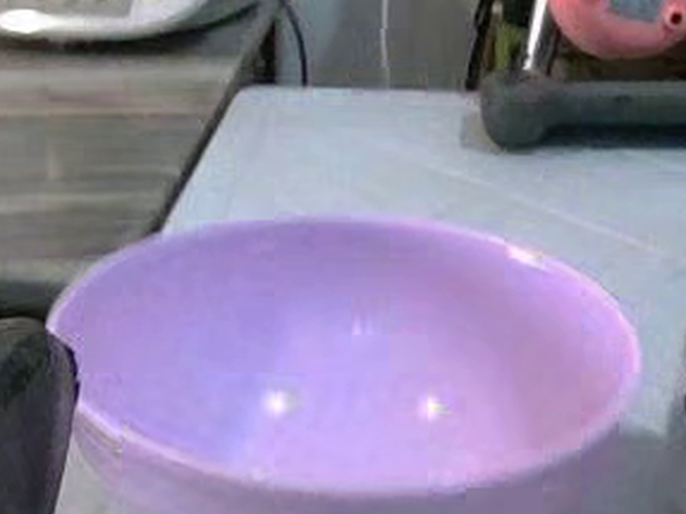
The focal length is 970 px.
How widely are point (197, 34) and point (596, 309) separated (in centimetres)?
63.9

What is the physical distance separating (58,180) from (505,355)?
31.1 cm

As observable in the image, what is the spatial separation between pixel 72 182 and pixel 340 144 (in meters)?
0.174

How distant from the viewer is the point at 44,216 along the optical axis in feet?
1.555

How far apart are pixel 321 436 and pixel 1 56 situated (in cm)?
58.7

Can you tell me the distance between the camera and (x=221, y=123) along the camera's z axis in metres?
0.643

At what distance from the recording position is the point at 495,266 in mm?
297

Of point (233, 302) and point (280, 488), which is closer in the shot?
point (280, 488)

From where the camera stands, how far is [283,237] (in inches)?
11.92

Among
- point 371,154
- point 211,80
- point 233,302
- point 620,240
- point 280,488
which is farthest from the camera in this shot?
point 211,80

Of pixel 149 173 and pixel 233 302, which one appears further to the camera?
pixel 149 173

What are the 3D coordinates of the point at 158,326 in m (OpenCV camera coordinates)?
(-0.053, 0.020, 0.275)

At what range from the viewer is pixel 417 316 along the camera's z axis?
12.09 inches

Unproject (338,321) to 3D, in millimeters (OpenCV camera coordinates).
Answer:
(-2, 20, 307)

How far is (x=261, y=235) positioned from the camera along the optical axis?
30.0 centimetres

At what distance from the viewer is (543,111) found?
1.952 feet

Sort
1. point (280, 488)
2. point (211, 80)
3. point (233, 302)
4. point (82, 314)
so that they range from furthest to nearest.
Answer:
point (211, 80) → point (233, 302) → point (82, 314) → point (280, 488)

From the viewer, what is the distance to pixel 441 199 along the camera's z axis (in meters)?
0.528

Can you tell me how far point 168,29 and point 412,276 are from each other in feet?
1.960

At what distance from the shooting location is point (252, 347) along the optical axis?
0.970ft

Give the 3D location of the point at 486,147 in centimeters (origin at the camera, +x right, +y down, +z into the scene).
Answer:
(8.8, -6.7, 61.3)

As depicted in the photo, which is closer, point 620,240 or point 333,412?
point 333,412

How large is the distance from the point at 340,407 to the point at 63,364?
20.8cm
